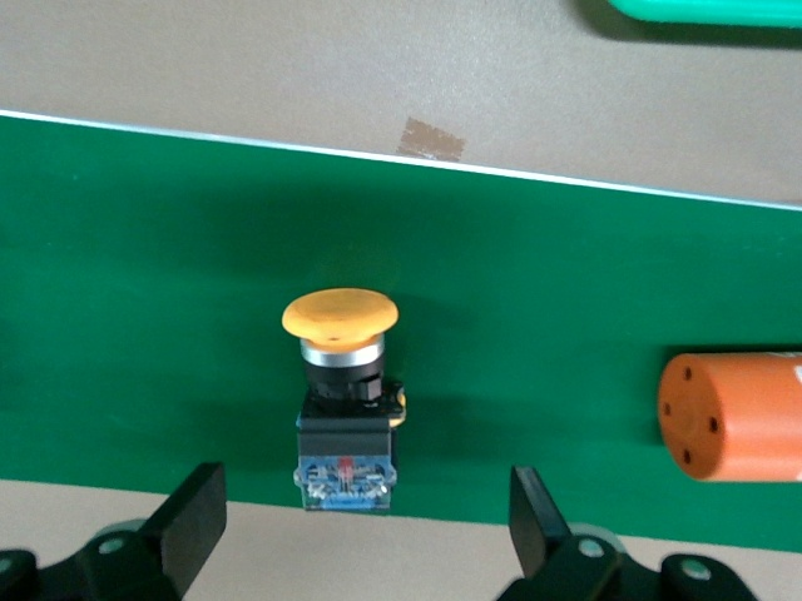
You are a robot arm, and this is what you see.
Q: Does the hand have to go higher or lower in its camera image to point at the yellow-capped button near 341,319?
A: up
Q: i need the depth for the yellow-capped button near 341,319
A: 161 millimetres
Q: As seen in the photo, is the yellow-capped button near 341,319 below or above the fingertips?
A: above
